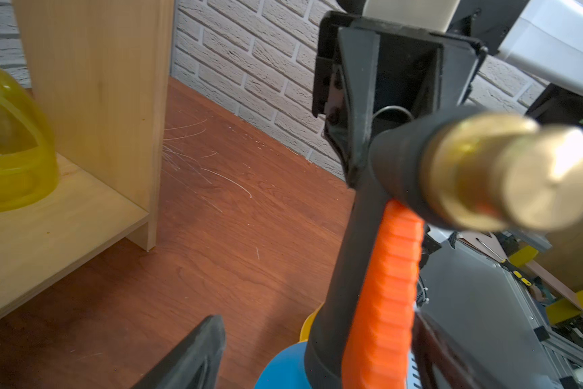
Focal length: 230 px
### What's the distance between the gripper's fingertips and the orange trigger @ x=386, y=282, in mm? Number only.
38

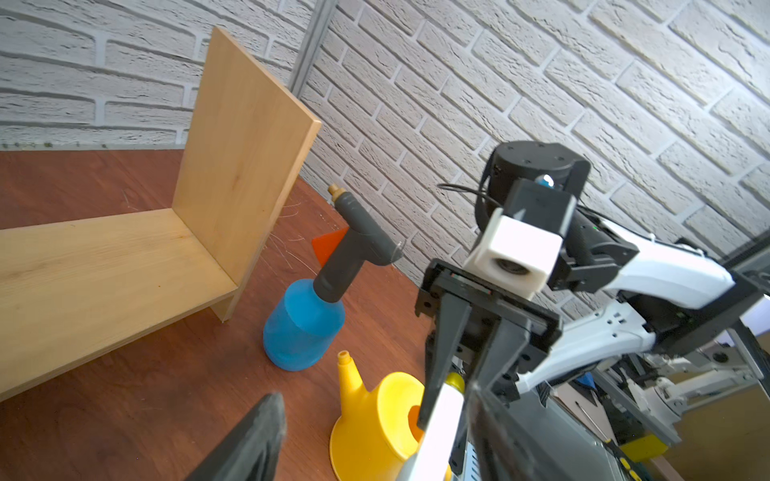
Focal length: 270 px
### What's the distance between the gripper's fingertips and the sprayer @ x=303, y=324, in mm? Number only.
267

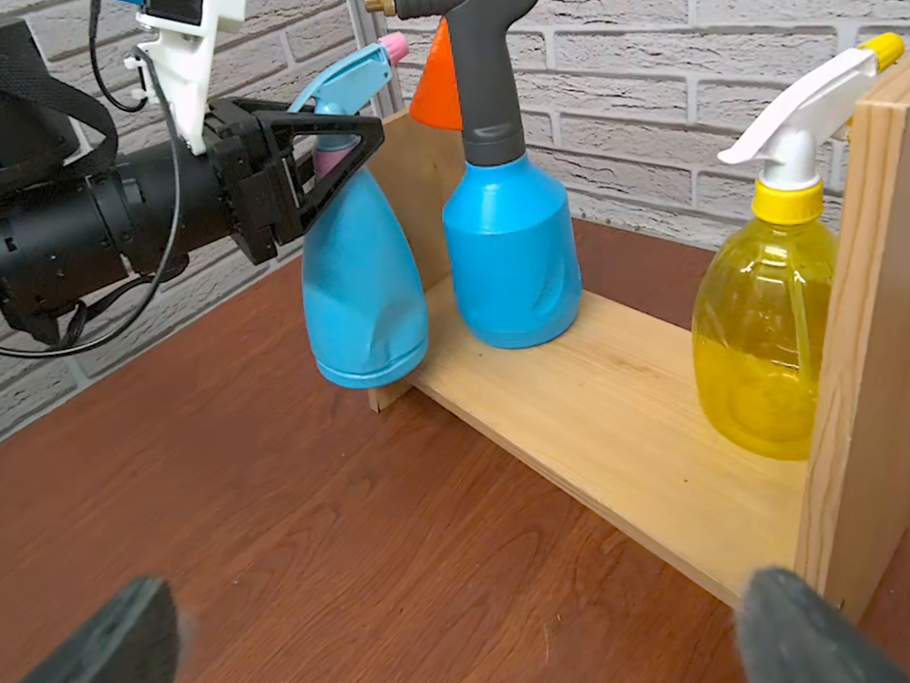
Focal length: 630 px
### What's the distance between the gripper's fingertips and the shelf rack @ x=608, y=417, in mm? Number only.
325

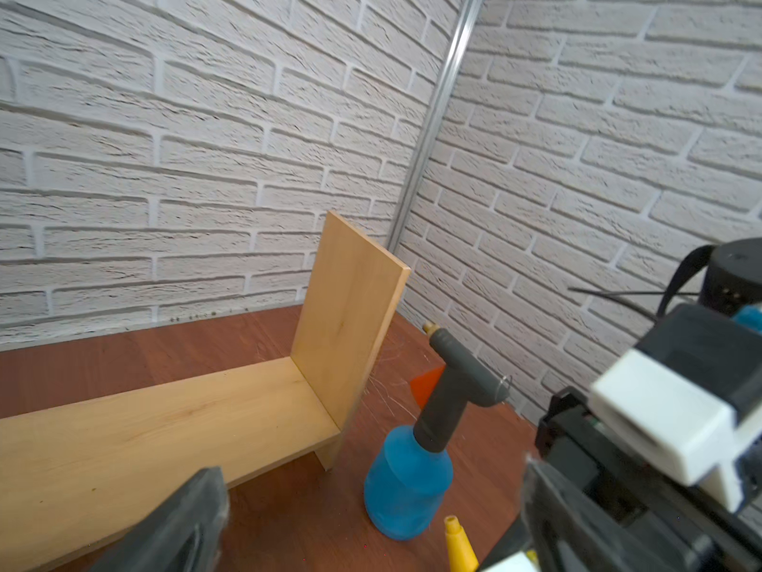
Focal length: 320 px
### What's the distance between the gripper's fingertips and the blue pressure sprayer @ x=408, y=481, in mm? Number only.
307

